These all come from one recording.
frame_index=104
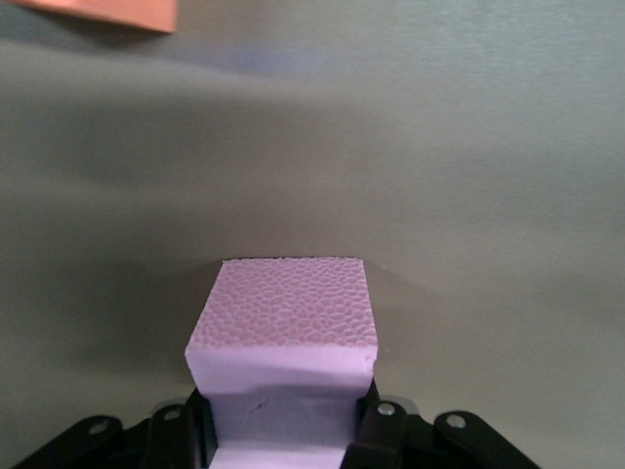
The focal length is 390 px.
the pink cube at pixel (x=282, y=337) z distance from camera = 0.117 m.
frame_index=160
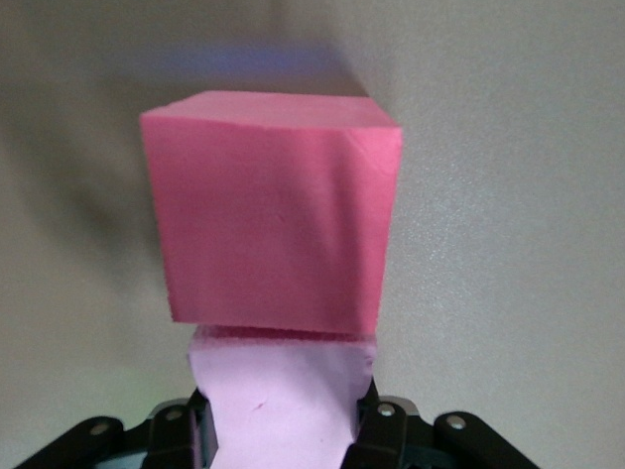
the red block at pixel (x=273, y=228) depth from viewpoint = 0.098 m.
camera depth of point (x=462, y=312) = 0.179 m.
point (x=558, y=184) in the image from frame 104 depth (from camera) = 0.148 m.
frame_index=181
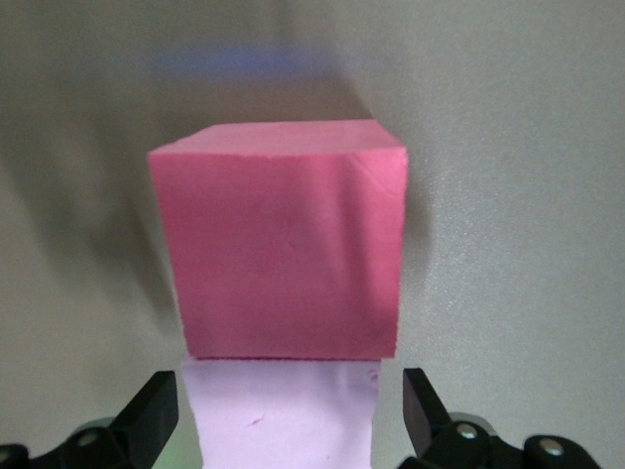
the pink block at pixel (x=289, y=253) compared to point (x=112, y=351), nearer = The pink block at pixel (x=289, y=253).
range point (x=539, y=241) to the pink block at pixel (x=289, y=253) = 0.113 m.
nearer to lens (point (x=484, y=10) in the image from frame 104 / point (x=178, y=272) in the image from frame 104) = Point (x=484, y=10) in the image from frame 104.
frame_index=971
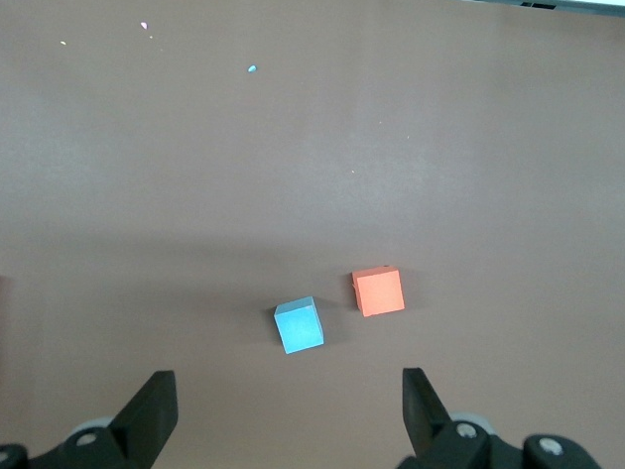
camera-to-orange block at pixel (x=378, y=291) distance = 0.557 m.
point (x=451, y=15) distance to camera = 0.586 m.
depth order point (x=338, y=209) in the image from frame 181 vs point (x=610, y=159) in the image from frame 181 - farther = Point (x=610, y=159) in the image from frame 181.
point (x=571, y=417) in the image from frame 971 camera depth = 0.636 m.
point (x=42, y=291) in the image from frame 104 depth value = 0.175 m.
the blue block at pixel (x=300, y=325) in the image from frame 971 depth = 0.563 m.
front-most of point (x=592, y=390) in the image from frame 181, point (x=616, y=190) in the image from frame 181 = Point (x=616, y=190) in the image from frame 181.
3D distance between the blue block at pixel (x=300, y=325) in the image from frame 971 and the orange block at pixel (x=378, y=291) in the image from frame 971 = 0.125 m.
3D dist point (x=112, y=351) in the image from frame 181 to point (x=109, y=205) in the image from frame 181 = 0.077 m.
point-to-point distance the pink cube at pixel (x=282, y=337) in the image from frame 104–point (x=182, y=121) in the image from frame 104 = 0.088 m.
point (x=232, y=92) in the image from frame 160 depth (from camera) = 0.136 m.
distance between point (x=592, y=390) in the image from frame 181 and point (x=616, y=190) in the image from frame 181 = 0.100 m.
